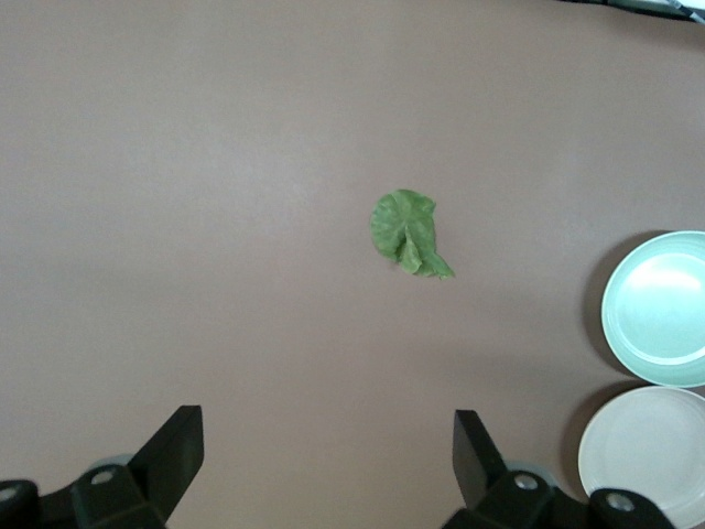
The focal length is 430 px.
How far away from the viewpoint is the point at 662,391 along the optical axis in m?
0.548

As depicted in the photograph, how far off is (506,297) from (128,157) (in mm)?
547

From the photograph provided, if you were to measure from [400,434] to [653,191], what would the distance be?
18.18 inches

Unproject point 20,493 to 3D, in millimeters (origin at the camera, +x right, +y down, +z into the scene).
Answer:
(-77, 51, 97)

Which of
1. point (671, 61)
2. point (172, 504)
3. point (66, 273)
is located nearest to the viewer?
point (172, 504)

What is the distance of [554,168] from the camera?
0.548 metres

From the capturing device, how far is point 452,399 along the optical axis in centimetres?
58.1

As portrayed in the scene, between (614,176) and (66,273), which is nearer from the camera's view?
(614,176)

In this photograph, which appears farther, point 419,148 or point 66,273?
point 66,273

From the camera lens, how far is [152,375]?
607mm

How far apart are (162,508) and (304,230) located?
469 mm

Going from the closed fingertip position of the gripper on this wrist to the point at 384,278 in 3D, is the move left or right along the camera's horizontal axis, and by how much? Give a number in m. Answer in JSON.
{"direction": "right", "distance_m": 0.049}

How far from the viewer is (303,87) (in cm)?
56.1

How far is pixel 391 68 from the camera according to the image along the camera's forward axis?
1.809ft

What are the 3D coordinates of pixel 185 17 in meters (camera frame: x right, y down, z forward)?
(-0.227, -0.335, 0.563)

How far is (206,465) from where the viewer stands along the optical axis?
612mm

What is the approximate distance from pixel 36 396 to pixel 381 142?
2.022 feet

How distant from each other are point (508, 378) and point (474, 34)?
1.481 feet

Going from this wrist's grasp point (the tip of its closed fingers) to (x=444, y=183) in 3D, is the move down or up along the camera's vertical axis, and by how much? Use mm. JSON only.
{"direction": "up", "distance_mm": 175}

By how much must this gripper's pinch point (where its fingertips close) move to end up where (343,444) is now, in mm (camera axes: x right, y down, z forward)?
(-8, 183, 432)

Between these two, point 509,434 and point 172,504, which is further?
point 509,434

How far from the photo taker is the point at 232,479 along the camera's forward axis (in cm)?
61.1

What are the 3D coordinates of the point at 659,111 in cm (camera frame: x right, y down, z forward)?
(38.3, -19.9, 53.4)

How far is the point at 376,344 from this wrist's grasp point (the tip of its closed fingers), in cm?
42.2

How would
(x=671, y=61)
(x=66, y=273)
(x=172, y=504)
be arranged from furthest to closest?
1. (x=66, y=273)
2. (x=671, y=61)
3. (x=172, y=504)

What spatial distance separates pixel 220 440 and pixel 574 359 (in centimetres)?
50.2

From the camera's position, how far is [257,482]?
60.9cm
